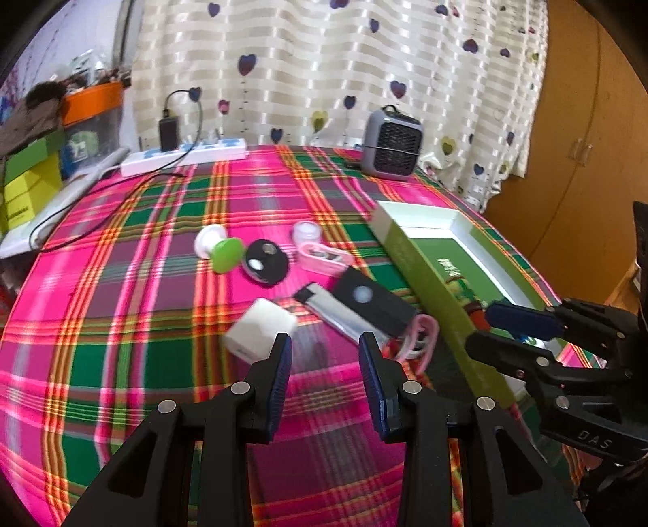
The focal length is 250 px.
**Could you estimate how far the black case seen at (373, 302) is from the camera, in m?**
About 0.182 m.

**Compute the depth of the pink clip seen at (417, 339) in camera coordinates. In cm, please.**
About 17.6 cm.

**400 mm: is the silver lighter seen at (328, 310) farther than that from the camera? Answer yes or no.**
No.

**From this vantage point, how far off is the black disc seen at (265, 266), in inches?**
About 7.8 in.

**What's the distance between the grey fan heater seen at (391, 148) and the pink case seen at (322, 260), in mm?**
About 312 mm.

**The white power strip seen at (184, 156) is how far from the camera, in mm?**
About 367 mm.

